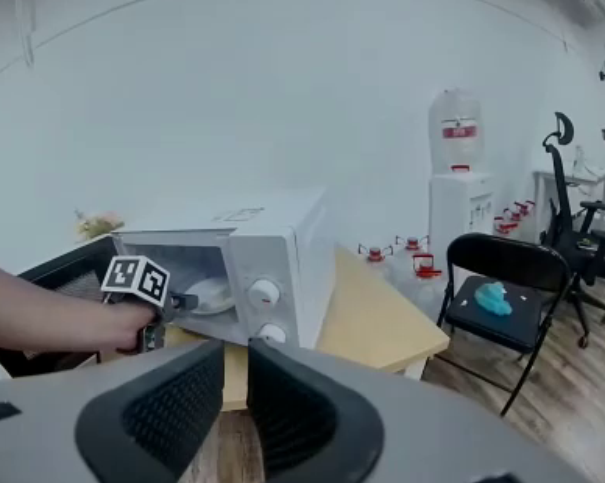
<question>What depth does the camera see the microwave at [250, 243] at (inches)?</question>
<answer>11.3</answer>
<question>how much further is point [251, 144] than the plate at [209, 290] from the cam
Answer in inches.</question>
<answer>23.2</answer>
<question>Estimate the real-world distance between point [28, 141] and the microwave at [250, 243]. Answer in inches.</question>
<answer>62.6</answer>
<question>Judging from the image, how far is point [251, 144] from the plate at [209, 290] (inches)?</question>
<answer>33.2</answer>
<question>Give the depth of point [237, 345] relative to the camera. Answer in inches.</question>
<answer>16.8</answer>
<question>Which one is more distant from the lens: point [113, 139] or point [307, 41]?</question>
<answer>point [307, 41]</answer>
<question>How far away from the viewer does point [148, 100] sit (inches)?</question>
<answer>34.8</answer>
